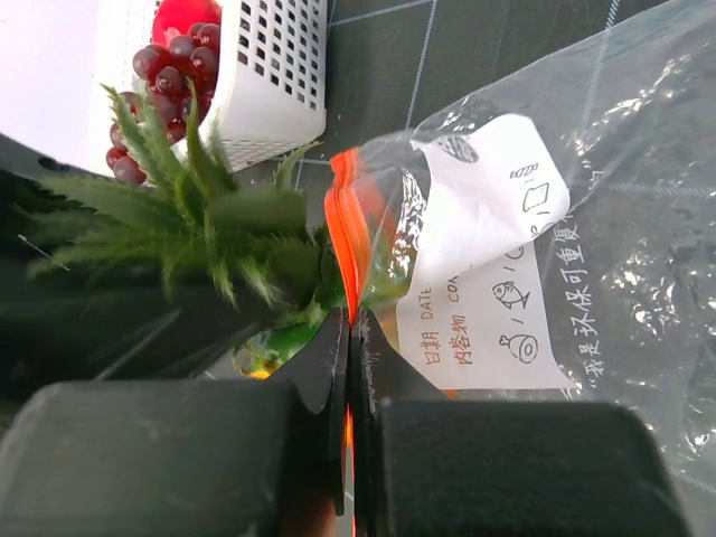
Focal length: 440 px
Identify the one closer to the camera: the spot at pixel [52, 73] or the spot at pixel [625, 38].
The spot at pixel [625, 38].
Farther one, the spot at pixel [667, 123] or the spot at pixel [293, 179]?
That's the spot at pixel [293, 179].
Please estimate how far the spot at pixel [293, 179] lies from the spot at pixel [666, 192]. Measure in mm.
257 millimetres
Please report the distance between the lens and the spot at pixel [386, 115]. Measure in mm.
Roughly 291 millimetres.
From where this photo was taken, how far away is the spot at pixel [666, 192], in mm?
The spot at pixel [666, 192] sits about 178 millimetres away.
